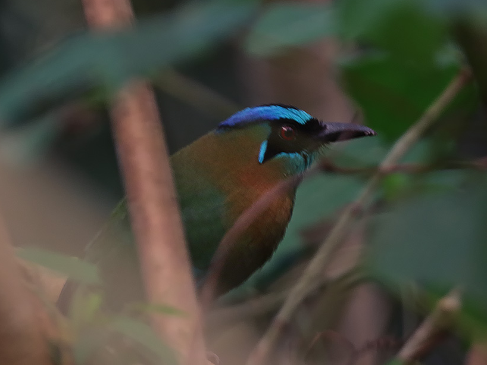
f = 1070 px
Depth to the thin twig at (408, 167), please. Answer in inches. 20.1 inches
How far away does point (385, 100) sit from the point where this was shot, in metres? 0.635 metres
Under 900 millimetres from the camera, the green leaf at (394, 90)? yes
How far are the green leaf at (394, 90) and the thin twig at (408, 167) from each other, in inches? 5.1 inches
